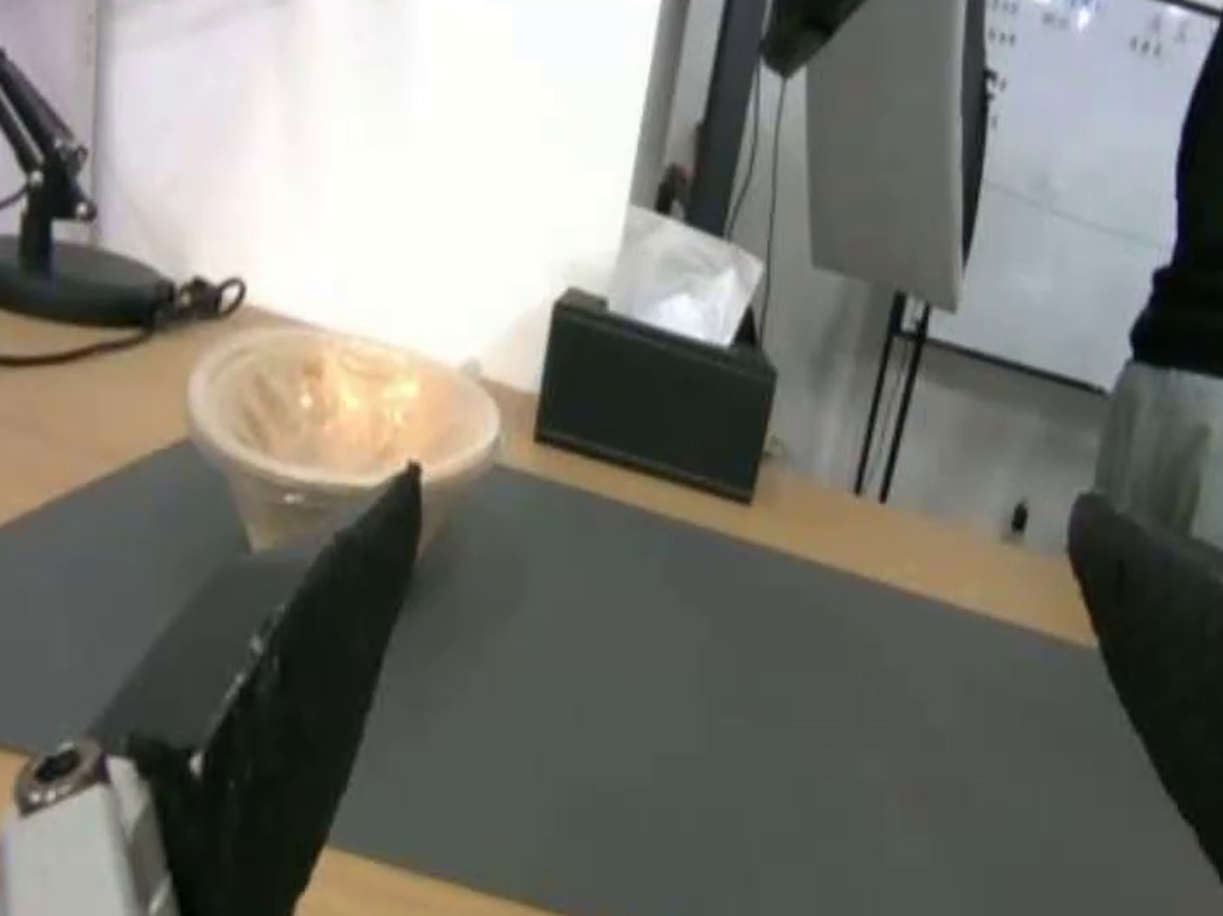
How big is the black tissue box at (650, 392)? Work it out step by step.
True size ≈ 19.2 cm
Edge pixels: (545, 361), (767, 427)
Size in the image = sqrt((767 - 545)^2 + (427 - 361)^2) = 232 px
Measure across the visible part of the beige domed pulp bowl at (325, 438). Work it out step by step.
True size ≈ 13.3 cm
Edge pixels: (192, 437), (497, 440)
Size in the image = sqrt((497 - 192)^2 + (440 - 437)^2) = 305 px
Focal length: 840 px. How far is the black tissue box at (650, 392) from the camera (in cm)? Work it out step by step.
Depth = focal length * true size / size in the image = 840 * 19.2 / 232 = 69.5 cm
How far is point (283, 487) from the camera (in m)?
0.338
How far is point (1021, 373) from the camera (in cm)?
276.3
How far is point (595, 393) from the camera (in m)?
0.705
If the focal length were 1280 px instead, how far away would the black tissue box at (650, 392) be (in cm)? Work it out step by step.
Depth = focal length * true size / size in the image = 1280 * 19.2 / 232 = 105.9 cm
